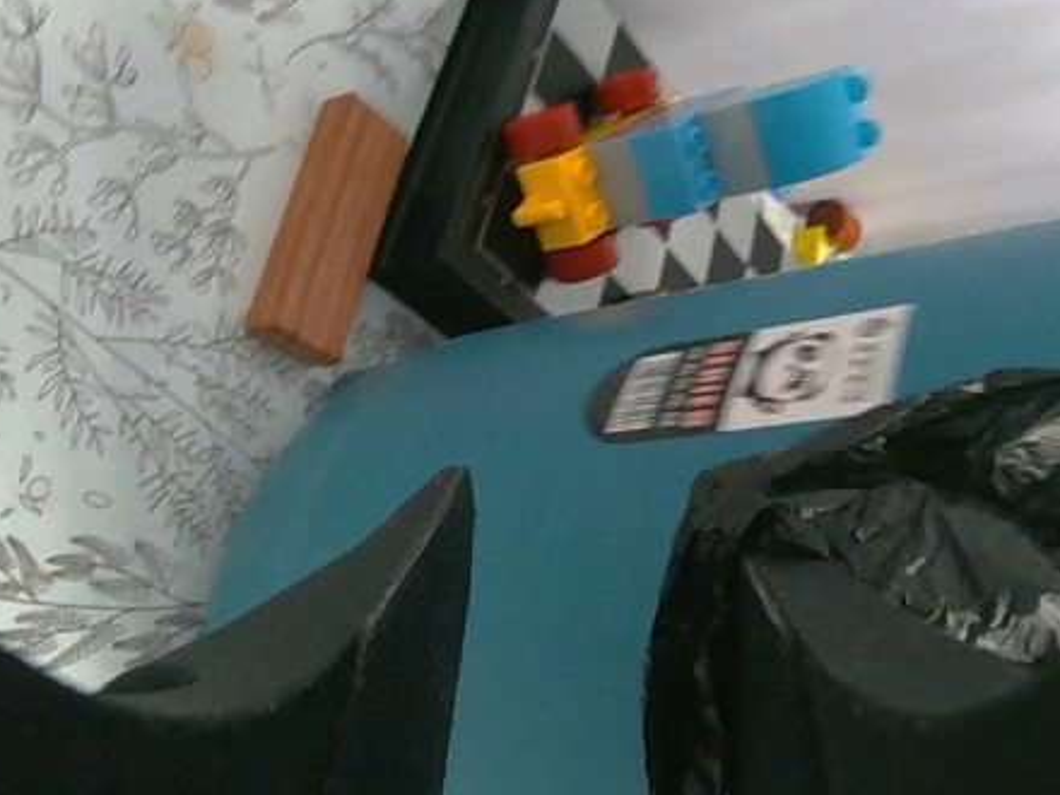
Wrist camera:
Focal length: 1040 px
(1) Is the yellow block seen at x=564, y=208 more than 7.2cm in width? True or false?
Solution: False
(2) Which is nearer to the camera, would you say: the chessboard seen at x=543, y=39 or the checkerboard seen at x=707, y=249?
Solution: The chessboard.
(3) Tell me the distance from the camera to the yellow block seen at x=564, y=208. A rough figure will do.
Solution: That's 36cm.
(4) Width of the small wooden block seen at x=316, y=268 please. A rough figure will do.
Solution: I'd estimate 3cm.
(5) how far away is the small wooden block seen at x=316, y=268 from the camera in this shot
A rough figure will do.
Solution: Approximately 33cm.
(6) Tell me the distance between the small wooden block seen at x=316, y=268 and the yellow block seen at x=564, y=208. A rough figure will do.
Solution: Approximately 9cm.
